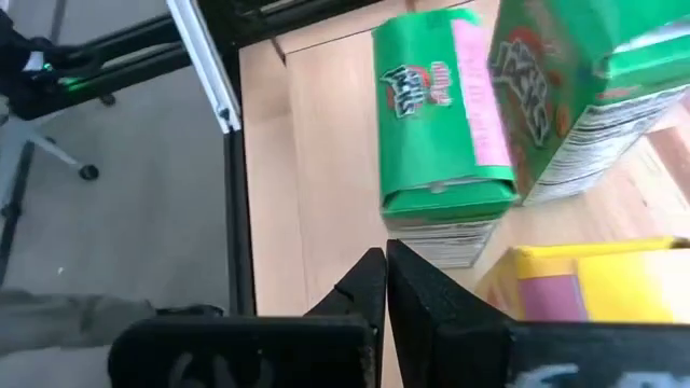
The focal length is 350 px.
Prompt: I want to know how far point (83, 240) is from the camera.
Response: 1.40m.

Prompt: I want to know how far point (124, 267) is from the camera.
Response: 1.31m.

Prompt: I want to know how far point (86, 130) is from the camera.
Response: 1.63m.

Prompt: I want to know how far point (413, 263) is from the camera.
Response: 0.09m.

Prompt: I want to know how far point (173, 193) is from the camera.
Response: 1.39m.

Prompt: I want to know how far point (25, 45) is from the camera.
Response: 0.38m.

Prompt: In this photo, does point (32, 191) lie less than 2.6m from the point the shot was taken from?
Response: Yes.

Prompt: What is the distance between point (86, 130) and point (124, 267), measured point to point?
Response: 0.77m.

